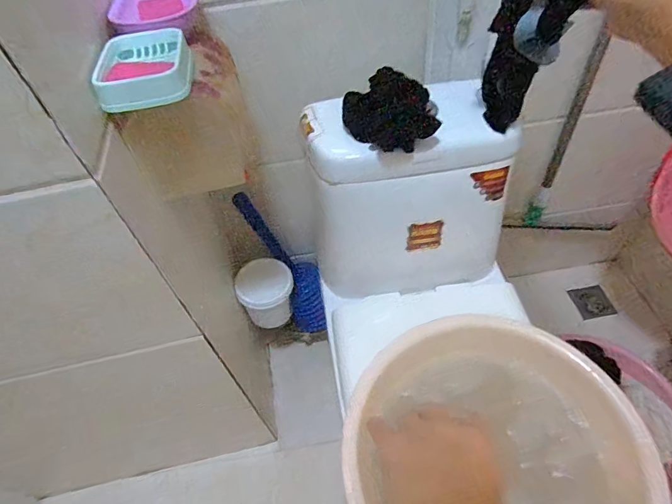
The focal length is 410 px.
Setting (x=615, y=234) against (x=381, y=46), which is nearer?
(x=381, y=46)

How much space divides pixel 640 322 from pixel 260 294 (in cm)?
112.2

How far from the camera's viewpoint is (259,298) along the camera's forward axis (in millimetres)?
930

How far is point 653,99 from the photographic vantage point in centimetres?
31.1

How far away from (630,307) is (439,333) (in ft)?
3.172

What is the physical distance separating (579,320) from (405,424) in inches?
36.36

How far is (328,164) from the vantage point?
2.010ft

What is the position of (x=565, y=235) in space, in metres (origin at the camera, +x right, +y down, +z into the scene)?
(0.713, -0.052, 1.283)

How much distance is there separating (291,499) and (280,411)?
21.3 cm

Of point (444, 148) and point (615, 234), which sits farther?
point (615, 234)

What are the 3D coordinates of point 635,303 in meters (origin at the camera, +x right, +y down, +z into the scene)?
(0.885, 0.154, 1.224)

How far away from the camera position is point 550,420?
0.536 metres

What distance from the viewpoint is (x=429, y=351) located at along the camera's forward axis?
58.7cm

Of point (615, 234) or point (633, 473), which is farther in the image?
point (615, 234)

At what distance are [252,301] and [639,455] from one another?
708 millimetres

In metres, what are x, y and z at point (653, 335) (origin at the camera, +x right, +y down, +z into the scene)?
(0.925, 0.243, 1.206)

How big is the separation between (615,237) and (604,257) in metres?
0.066

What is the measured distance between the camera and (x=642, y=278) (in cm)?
120.4

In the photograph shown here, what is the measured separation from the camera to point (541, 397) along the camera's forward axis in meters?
0.548

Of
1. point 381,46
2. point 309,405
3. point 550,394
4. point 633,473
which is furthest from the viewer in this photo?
point 309,405

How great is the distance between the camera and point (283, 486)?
105.4cm

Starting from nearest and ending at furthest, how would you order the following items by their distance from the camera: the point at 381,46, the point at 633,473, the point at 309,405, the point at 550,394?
1. the point at 633,473
2. the point at 550,394
3. the point at 381,46
4. the point at 309,405

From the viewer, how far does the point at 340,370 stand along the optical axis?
0.751 meters
